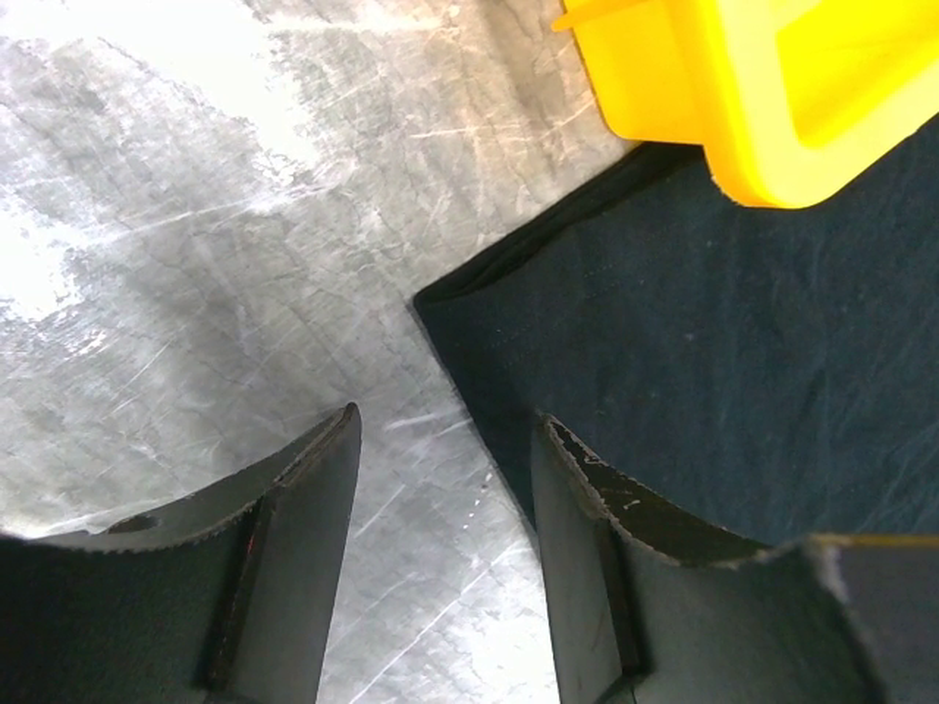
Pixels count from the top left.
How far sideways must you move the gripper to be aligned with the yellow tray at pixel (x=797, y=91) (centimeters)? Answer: 8.3 centimeters right.
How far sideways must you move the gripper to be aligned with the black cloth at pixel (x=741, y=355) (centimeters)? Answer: 10.4 centimeters right.
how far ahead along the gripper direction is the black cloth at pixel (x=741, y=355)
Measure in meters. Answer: 0.051 meters.
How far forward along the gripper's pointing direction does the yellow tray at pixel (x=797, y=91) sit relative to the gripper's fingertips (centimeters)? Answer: 5.4 centimeters.
